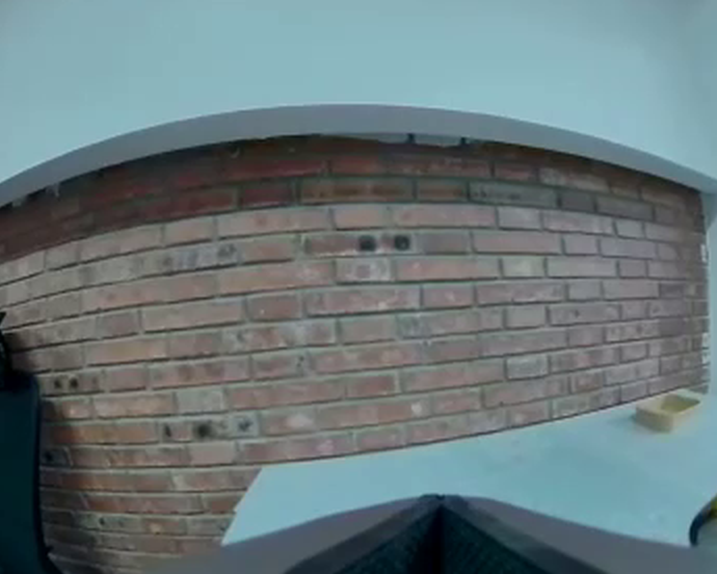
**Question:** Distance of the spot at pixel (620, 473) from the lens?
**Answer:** The camera sees the spot at pixel (620, 473) at a depth of 33.2 centimeters.

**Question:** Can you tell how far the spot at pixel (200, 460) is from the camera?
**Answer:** The range from the camera to the spot at pixel (200, 460) is 61.1 centimeters.

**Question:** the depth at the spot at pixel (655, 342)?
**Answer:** As far as I can tell, the spot at pixel (655, 342) is 62.9 centimeters from the camera.

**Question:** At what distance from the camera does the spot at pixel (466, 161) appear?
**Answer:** The distance between the lens and the spot at pixel (466, 161) is 67.9 centimeters.

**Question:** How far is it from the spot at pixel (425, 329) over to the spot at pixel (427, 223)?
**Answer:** The spot at pixel (427, 223) lies at a distance from the spot at pixel (425, 329) of about 22.7 centimeters.

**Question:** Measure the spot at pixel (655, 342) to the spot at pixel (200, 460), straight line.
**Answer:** The Euclidean distance from the spot at pixel (655, 342) to the spot at pixel (200, 460) measures 121.8 centimeters.

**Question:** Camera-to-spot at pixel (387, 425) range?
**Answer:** The camera is separated from the spot at pixel (387, 425) by 61.6 centimeters.

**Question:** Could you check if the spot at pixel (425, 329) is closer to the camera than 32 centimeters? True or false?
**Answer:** false

